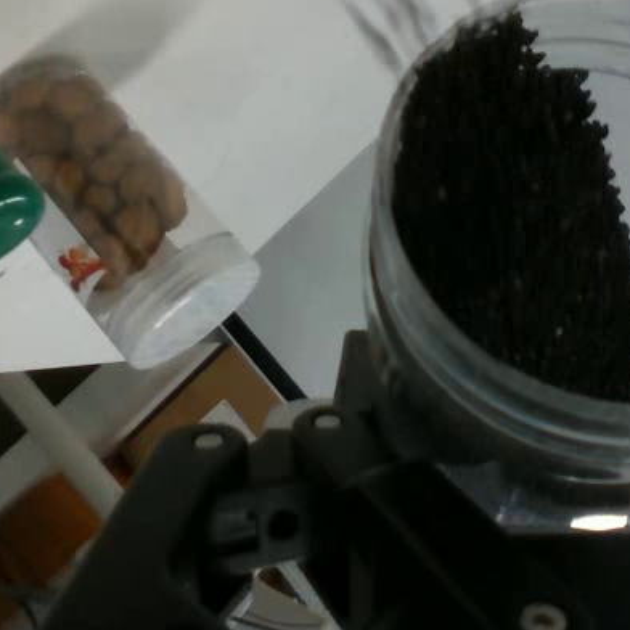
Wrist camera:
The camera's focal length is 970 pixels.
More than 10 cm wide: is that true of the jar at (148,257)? no
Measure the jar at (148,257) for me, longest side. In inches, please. Maybe 5.2 in.
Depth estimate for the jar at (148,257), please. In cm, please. 37.0 cm from the camera.
